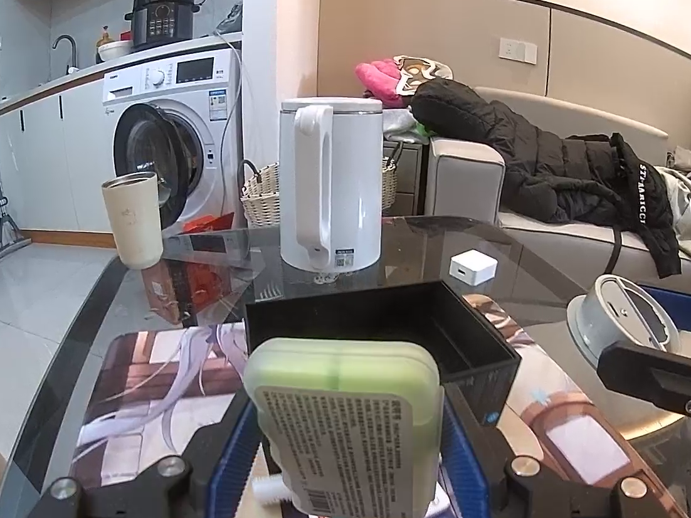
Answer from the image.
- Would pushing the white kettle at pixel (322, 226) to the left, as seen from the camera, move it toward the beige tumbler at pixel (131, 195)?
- yes
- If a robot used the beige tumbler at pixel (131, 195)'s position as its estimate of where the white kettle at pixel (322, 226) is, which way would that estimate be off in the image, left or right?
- left
